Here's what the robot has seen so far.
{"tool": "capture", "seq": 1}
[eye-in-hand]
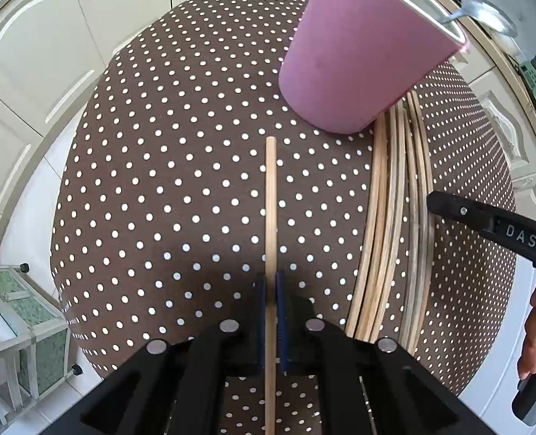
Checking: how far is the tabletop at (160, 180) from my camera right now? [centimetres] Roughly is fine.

About 12 cm.

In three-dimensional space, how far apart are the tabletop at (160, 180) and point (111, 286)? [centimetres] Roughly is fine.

About 7 cm.

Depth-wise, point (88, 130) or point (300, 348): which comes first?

Point (300, 348).

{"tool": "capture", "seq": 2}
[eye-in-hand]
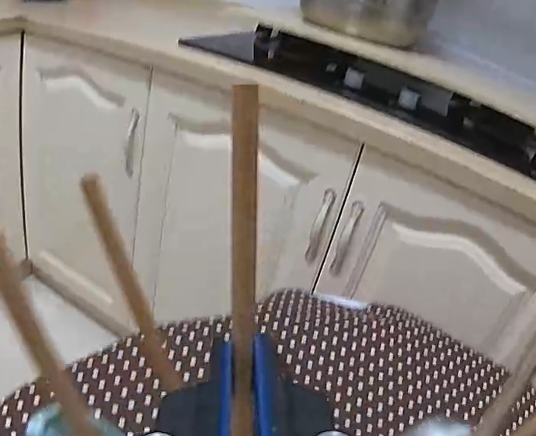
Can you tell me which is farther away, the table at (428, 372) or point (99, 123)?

Point (99, 123).

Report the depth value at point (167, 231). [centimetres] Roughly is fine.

About 97 cm.

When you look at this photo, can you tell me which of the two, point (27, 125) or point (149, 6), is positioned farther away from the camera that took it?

Point (149, 6).

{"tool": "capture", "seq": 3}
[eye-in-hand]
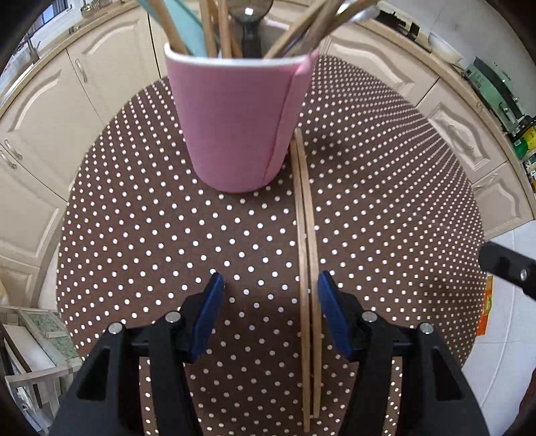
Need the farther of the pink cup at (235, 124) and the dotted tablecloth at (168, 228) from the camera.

The dotted tablecloth.

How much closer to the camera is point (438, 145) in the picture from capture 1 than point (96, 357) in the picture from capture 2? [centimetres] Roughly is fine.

15 cm.

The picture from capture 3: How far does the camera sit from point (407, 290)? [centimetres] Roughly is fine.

About 16 cm.

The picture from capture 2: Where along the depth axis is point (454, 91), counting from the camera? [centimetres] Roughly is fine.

About 73 cm.

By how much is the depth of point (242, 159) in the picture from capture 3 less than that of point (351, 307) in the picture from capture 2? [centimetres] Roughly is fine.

34 cm.

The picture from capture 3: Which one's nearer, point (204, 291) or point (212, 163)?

Point (204, 291).

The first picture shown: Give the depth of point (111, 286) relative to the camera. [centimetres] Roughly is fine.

About 11 cm.

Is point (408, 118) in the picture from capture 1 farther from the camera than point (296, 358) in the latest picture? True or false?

True.

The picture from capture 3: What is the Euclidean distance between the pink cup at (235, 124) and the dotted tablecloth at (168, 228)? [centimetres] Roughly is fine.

About 9 cm.

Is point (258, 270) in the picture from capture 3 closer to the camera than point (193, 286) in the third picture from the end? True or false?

False.

